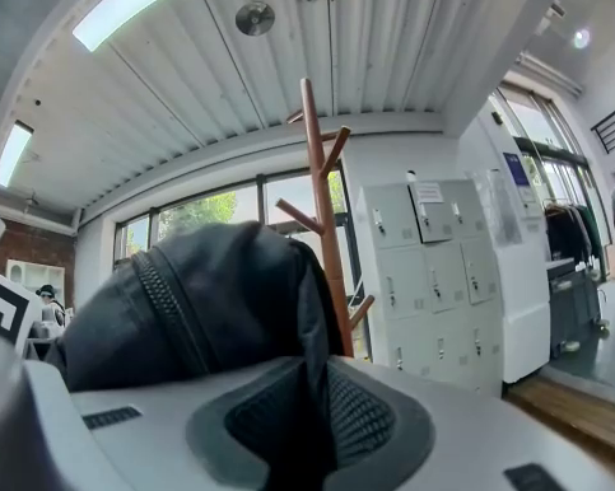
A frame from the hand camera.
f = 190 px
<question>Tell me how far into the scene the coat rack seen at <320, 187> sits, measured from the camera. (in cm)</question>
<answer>33.0 centimetres</answer>
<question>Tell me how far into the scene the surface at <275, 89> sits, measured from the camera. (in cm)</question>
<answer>146.1 centimetres</answer>
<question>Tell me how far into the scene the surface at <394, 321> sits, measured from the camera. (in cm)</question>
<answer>104.2 centimetres</answer>
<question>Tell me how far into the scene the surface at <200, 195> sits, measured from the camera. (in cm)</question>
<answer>225.1 centimetres</answer>
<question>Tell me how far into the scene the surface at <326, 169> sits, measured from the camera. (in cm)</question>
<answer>32.2 centimetres</answer>
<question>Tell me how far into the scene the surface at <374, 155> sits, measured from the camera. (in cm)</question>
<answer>181.1 centimetres</answer>
